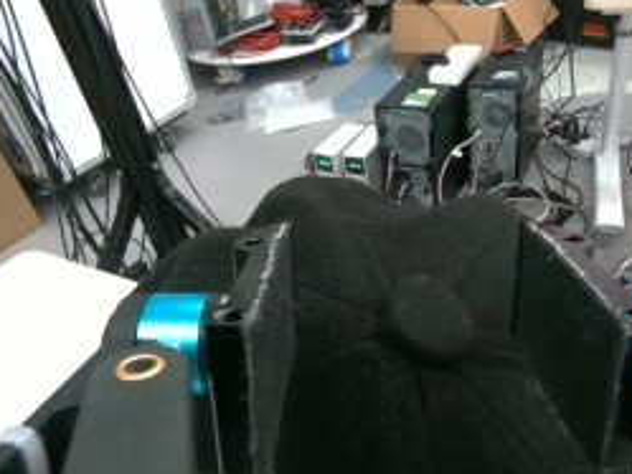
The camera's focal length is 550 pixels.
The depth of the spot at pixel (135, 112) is 134 centimeters.
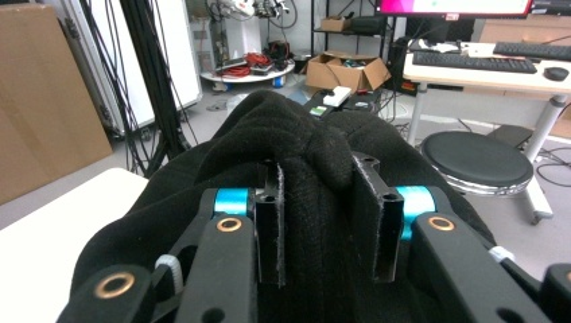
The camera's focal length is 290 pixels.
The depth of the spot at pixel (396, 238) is 8 centimeters.
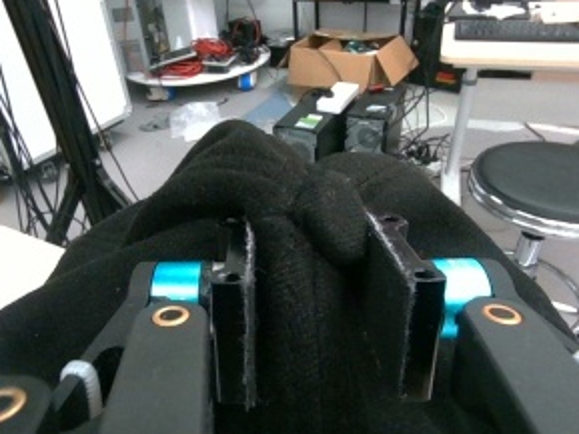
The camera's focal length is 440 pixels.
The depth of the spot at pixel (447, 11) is 144 centimeters.
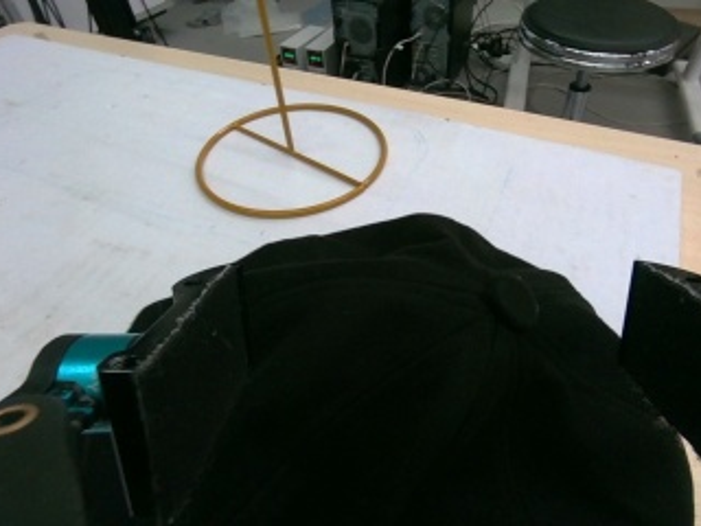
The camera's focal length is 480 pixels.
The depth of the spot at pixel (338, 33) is 159 centimeters.
